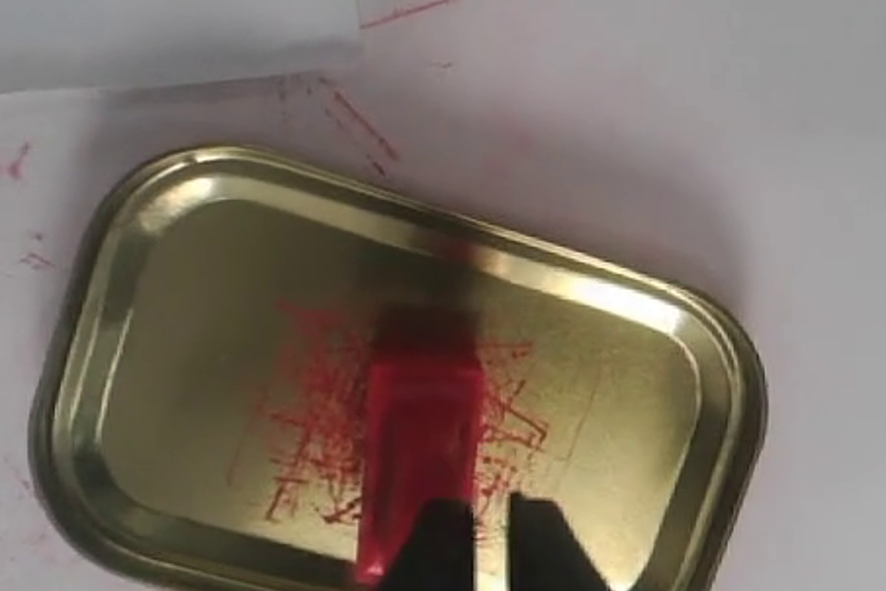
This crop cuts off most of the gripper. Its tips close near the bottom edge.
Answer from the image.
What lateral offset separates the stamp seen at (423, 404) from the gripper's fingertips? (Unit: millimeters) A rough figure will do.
Left: 11 millimeters.
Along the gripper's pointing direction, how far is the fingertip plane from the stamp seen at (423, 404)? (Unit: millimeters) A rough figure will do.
54 millimeters.
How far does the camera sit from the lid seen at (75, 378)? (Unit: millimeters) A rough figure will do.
178 millimeters.
